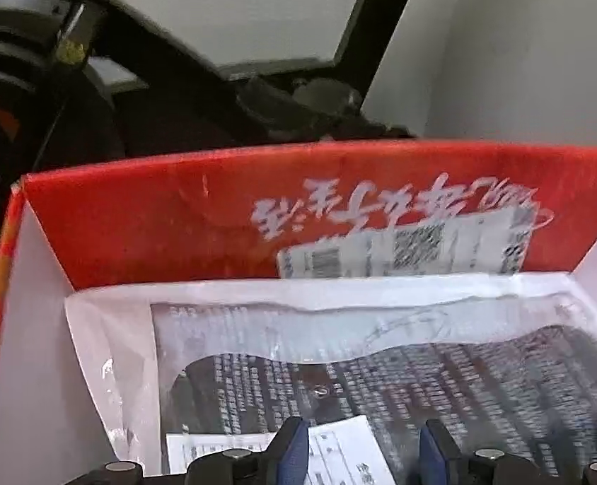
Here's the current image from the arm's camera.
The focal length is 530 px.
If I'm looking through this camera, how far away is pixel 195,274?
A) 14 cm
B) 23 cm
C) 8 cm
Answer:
B
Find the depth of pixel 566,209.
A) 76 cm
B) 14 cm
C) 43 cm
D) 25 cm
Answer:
D
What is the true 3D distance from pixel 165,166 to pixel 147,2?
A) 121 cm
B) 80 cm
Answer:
B
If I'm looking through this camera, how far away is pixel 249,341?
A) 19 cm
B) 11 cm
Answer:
A
